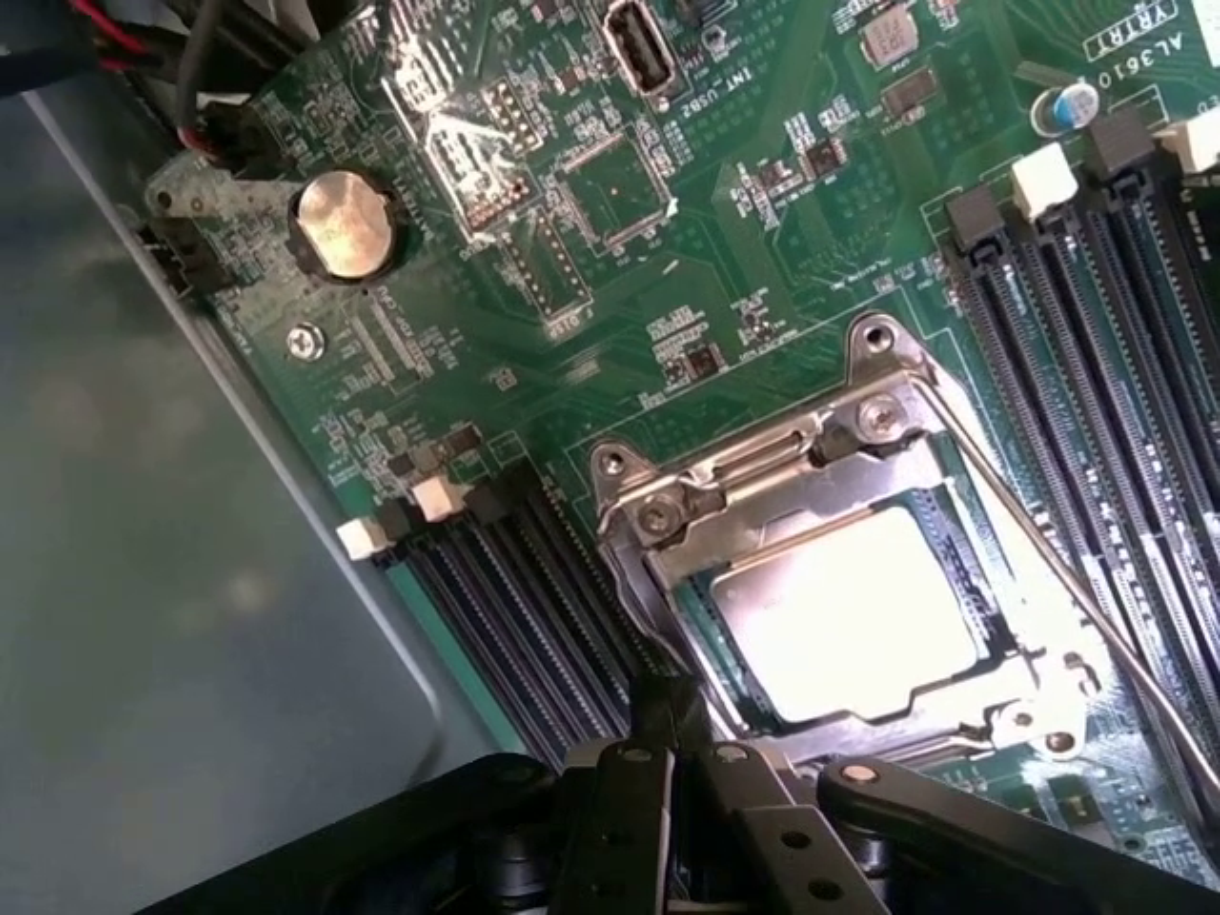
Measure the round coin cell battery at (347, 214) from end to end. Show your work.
Real size ≈ 2.1 cm
Edge pixels: (322, 174), (384, 270)
Apparent size = √((384 - 322)² + (270 - 174)²) = 114 px
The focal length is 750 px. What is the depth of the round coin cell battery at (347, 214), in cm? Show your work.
Depth = focal length × real size / apparent size = 750 × 2.1 / 114 = 13.8 cm
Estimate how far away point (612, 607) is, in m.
0.164
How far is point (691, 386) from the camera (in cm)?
14.7
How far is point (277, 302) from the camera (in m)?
0.158
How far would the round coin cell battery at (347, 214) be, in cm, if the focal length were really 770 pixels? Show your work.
Depth = focal length × real size / apparent size = 770 × 2.1 / 114 = 14.2 cm
